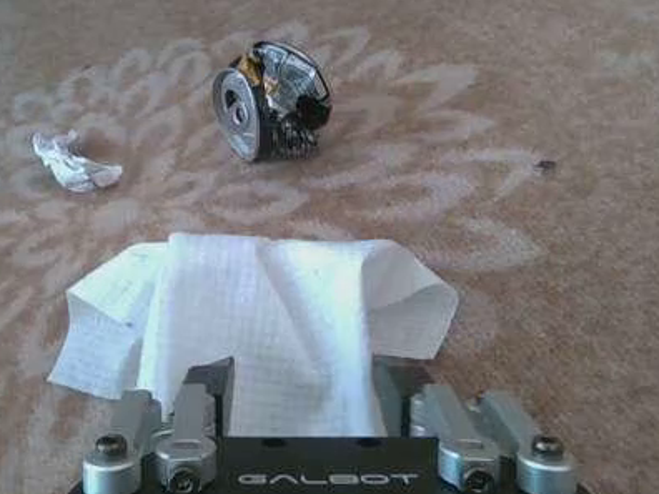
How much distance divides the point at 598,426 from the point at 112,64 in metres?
0.437

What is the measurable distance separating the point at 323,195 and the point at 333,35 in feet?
0.581

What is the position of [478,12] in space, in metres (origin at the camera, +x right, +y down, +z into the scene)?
(0.100, -0.159, 0.446)

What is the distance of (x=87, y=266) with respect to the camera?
0.334 m

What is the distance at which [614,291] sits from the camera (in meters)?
0.264

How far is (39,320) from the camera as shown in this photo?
31.0 cm

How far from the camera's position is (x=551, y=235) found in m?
0.291

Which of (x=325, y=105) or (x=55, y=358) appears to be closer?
(x=55, y=358)

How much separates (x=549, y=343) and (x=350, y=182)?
0.135 metres

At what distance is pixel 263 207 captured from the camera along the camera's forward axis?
34.1cm

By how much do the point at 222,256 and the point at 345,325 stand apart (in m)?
0.057

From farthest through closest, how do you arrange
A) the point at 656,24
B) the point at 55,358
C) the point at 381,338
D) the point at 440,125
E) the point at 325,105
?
the point at 656,24 > the point at 440,125 > the point at 325,105 > the point at 55,358 > the point at 381,338

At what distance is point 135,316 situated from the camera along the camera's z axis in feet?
0.892

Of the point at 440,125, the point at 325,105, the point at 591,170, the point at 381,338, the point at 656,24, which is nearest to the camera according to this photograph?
the point at 381,338

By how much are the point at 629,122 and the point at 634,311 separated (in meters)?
0.122

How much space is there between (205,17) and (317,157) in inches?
9.53

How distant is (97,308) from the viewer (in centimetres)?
28.4

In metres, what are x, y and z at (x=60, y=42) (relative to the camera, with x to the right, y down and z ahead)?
(-0.242, -0.184, 0.561)

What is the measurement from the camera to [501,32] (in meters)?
0.422

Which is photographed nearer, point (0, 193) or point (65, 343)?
point (65, 343)

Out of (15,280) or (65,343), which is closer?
(65,343)

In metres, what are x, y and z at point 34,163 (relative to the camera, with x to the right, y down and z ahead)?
(-0.198, -0.056, 0.419)

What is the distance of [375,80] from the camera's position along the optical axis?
40.9cm
